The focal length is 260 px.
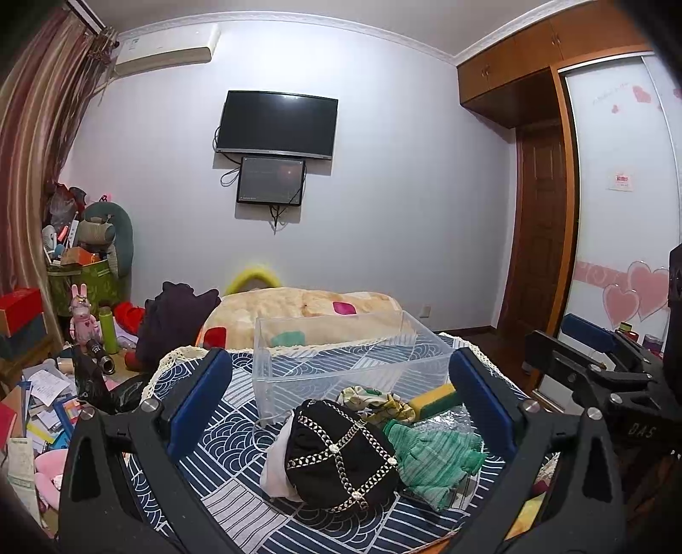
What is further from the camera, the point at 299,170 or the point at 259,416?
the point at 299,170

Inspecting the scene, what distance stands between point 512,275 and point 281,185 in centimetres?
207.4

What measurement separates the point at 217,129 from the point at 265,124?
31.7 cm

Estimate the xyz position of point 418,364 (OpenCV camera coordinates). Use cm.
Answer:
(9.2, 10.5, 29.1)

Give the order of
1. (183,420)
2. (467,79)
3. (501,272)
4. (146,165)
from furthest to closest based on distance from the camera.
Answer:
(501,272) → (467,79) → (146,165) → (183,420)

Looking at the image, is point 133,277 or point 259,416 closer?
point 259,416

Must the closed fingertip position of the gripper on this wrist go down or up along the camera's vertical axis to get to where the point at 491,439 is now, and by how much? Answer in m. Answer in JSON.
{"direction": "down", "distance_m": 0.023}

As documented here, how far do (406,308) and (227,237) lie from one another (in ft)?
4.482

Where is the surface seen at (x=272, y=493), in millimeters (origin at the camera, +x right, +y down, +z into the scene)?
(-55, 174, 151)

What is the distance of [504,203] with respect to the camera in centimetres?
201.7

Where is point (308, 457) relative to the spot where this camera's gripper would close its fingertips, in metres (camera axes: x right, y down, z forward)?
(-0.024, 0.098, 0.027)

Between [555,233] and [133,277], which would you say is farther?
[555,233]

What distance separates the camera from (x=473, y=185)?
6.173 ft

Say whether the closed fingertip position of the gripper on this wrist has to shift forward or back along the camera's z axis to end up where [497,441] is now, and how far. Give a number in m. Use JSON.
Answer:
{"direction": "back", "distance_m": 0.066}

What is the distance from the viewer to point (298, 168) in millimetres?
1454

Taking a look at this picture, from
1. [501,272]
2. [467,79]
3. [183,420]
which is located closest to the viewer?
[183,420]

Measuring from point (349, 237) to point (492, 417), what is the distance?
65.47 inches

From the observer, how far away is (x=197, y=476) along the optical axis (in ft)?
0.569

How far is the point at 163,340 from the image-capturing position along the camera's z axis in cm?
61.2

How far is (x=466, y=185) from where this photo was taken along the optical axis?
6.108 ft

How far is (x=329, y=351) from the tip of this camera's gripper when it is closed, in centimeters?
32.5

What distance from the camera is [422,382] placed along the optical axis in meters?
0.306

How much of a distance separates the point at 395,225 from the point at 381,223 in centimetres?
10.9

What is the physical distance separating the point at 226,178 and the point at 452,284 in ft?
6.063

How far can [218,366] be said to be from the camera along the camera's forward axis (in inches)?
3.79

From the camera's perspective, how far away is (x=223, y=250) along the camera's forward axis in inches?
59.46

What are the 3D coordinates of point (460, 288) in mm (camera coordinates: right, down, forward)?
(1008, 101, 2052)
